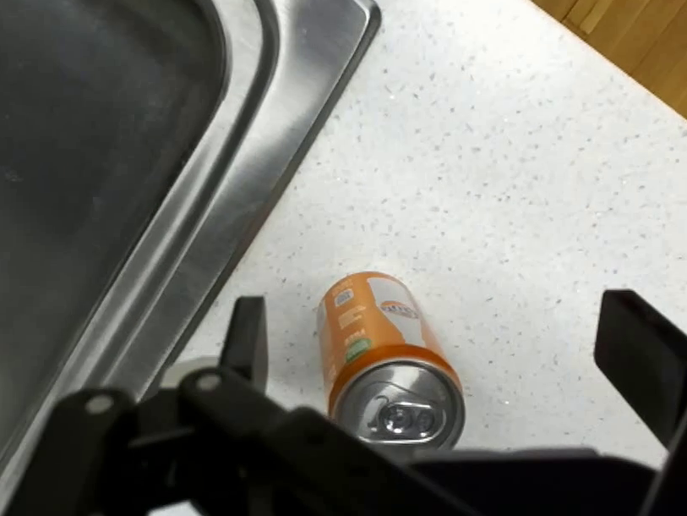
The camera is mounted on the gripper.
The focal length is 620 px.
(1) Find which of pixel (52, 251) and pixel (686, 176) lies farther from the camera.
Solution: Farther: pixel (52, 251)
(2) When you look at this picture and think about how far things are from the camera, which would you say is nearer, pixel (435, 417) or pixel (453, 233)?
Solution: Pixel (435, 417).
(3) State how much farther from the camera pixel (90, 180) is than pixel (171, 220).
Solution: 4.1 in.
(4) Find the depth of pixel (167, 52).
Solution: 15.6 in, roughly.
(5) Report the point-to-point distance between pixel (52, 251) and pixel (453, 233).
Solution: approx 11.1 in
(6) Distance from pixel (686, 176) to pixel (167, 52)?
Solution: Around 12.6 in, point to point.
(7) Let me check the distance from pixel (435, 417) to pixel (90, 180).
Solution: Close to 11.4 in.
